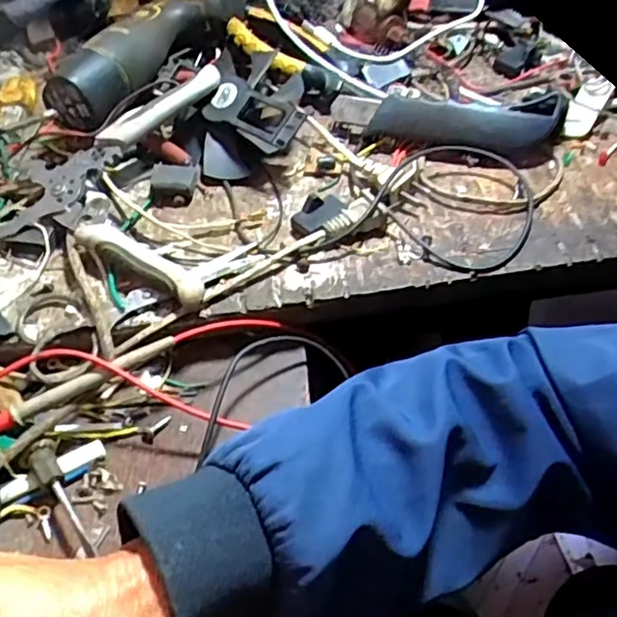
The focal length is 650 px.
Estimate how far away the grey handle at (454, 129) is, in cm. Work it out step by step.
Edges: (366, 130), (562, 125)
Physical size ~ 13.8 cm
Size in the image = sqrt((562 - 366)**2 + (130 - 125)**2) = 196 px
Depth = focal length * physical size / size in the image = 650 * 13.8 / 196 = 45.8 cm
